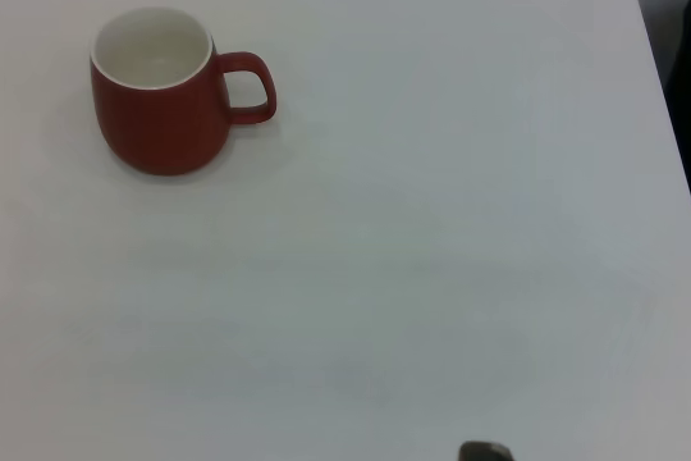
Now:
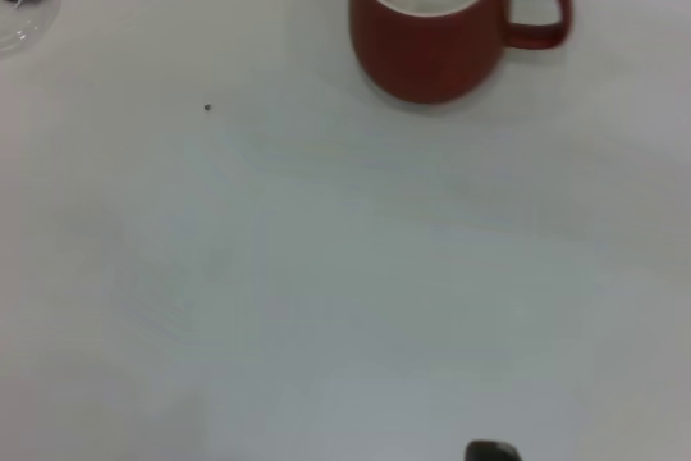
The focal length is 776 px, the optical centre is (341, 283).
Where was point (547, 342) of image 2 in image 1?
[311, 331]
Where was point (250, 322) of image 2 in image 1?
[48, 371]
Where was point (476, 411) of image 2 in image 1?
[265, 396]
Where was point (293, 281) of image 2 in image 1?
[85, 329]
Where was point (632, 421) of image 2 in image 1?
[389, 374]
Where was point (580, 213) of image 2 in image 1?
[315, 233]
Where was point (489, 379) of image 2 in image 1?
[271, 369]
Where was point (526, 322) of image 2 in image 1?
[291, 319]
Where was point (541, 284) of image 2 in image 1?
[297, 290]
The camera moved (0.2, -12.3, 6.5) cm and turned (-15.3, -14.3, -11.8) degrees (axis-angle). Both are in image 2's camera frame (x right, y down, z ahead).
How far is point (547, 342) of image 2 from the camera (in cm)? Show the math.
Match in image 1: (311, 331)
Lens distortion: small
With the camera's turn undone = (311, 331) rotated by (15.3, 14.3, 11.8) degrees = (521, 134)
Shift in y = 134 - 342 = -208 px
Pixels from centre = 134 - 283 = -149 px
Depth = (focal length · move down - pixels from centre · move ahead) / shift = (776 · (-12.3) - (-149) · 6.5) / (-208) = (-9544.8 - (-968.5)) / (-208) = -8576.3 / (-208) = 41.2 cm
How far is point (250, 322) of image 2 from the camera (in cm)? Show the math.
Match in image 1: (48, 371)
Lens distortion: small
With the camera's turn undone = (48, 371) rotated by (15.3, 14.3, 11.8) degrees = (261, 124)
Shift in y = 124 - 322 = -198 px
Pixels from centre = 124 - 283 = -159 px
Depth = (focal length · move down - pixels from centre · move ahead) / shift = (776 · (-12.3) - (-159) · 6.5) / (-198) = (-9544.8 - (-1033.5)) / (-198) = -8511.3 / (-198) = 43.0 cm
